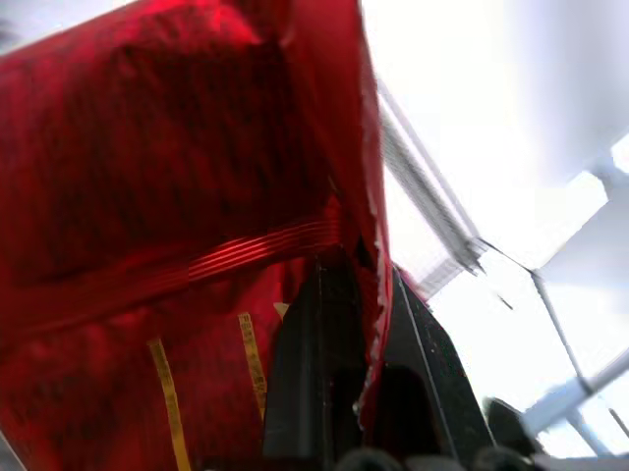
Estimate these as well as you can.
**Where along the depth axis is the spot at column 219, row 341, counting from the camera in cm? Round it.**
11

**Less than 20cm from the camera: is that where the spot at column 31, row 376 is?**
Yes.

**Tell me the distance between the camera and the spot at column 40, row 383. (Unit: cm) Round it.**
10

